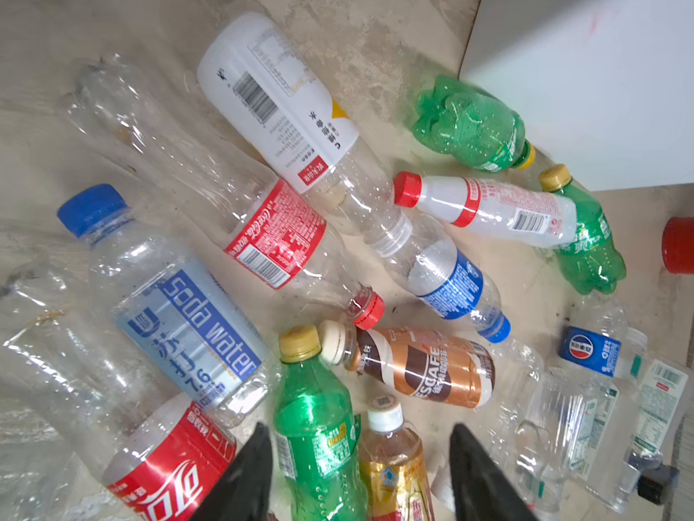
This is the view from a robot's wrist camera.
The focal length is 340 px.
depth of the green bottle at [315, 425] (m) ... 0.241
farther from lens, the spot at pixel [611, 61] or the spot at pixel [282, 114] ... spot at pixel [611, 61]
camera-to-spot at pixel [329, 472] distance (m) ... 0.243
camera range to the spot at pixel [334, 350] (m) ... 0.271
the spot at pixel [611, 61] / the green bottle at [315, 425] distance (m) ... 0.343
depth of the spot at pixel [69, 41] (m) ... 0.221
